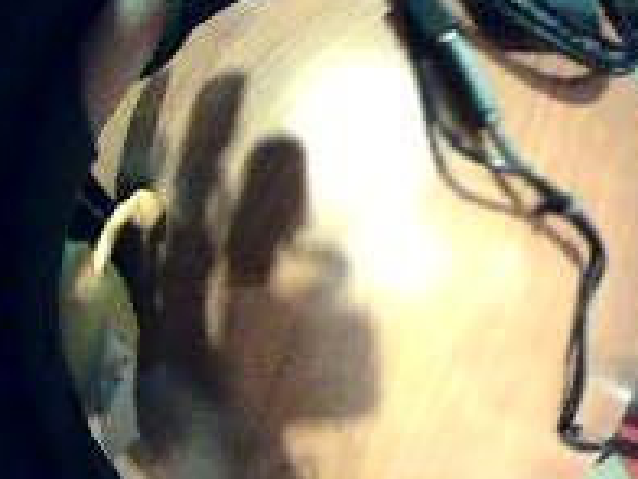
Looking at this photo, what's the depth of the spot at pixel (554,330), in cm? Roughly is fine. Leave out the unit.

7

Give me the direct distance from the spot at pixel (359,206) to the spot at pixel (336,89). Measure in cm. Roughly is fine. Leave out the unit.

4

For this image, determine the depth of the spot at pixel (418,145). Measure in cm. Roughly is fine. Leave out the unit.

8

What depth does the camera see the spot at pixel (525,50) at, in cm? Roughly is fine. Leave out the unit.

7

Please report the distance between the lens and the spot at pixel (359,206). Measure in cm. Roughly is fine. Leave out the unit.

8

